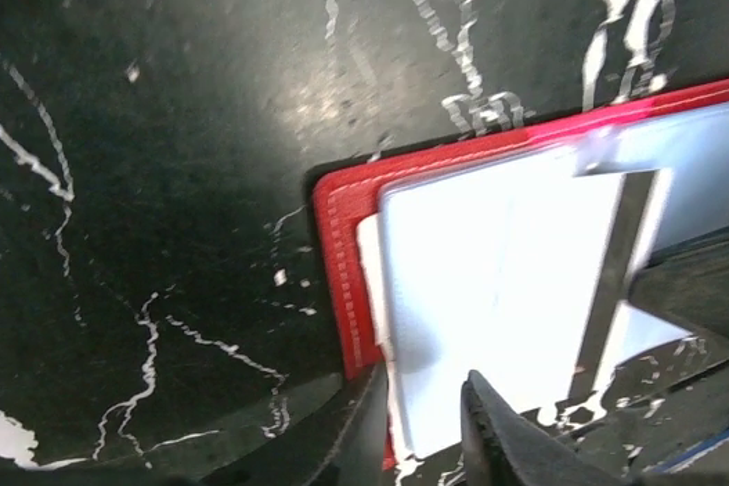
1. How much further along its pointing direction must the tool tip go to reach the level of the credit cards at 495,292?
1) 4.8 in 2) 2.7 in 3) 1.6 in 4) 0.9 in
4
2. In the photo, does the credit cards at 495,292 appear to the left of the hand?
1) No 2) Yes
1
